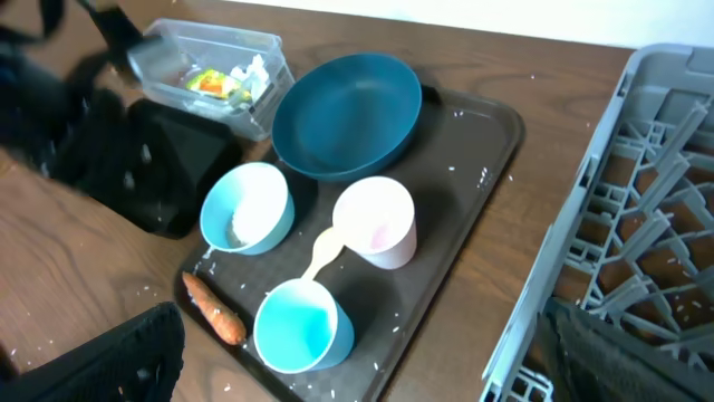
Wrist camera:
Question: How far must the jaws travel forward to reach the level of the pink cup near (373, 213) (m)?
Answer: 0.251 m

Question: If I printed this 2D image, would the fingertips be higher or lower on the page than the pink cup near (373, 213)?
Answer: lower

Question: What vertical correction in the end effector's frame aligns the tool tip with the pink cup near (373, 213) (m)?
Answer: 0.092 m down

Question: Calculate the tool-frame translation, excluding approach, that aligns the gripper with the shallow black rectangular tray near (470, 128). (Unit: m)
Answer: 0.141 m to the right, 0.035 m down

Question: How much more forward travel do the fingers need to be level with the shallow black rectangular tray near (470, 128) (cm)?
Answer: 37.1 cm

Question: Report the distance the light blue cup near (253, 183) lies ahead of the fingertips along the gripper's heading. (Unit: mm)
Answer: 371 mm

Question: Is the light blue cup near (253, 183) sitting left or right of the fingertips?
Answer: left

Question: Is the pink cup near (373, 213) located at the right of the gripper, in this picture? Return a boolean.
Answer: true

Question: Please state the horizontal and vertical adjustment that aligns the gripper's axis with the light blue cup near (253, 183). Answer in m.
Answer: 0.134 m to the left, 0.109 m down

